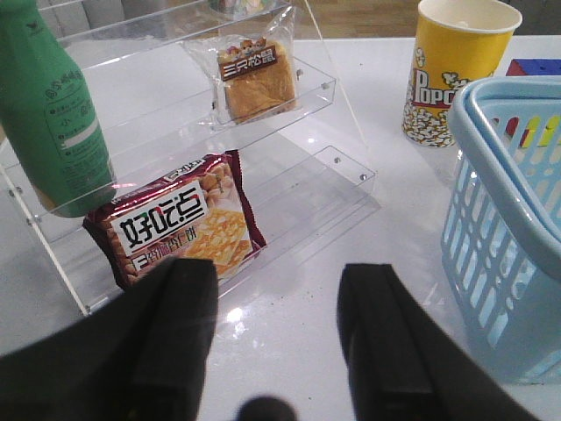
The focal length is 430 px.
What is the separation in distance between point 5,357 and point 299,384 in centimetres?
33.4

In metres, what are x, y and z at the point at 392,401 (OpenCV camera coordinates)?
(0.018, 0.034, 0.070)

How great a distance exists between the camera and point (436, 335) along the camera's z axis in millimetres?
85

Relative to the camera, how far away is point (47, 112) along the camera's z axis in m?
0.304

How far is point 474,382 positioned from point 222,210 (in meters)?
0.340

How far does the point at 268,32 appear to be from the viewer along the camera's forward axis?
1.450 ft

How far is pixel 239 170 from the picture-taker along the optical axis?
412 mm

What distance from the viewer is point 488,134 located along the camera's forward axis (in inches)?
12.59

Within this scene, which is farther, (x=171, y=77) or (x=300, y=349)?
(x=171, y=77)

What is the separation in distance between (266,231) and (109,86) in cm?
43.0

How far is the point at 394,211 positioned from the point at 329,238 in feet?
0.309

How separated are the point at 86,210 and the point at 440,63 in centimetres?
43.1

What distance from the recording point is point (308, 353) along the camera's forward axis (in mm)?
389

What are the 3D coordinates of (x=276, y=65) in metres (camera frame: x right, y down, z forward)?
(-0.005, -0.131, 0.451)

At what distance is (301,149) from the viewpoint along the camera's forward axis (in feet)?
2.012

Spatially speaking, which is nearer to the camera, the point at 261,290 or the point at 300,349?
the point at 300,349

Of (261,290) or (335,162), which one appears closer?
(261,290)

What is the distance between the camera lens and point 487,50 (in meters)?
0.502

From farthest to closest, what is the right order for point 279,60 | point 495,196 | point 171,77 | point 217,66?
point 171,77 → point 279,60 → point 217,66 → point 495,196

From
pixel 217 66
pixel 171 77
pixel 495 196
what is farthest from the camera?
pixel 171 77

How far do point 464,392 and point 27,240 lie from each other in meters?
0.520

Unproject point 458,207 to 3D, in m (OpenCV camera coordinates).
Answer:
(0.167, 0.015, 0.409)

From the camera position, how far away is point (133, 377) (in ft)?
0.247
